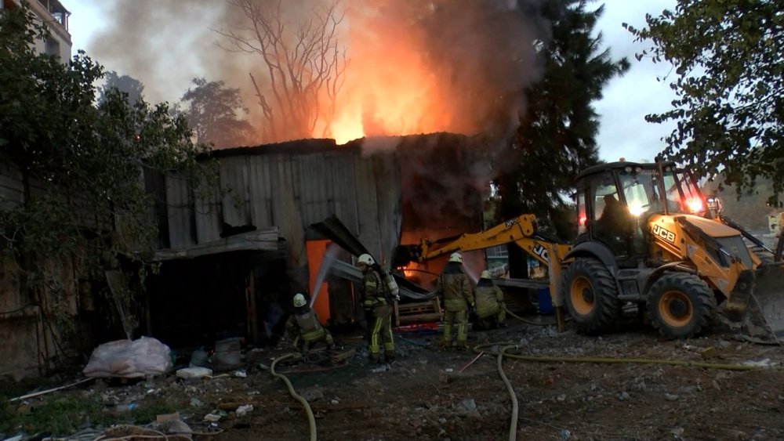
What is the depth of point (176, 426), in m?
5.430
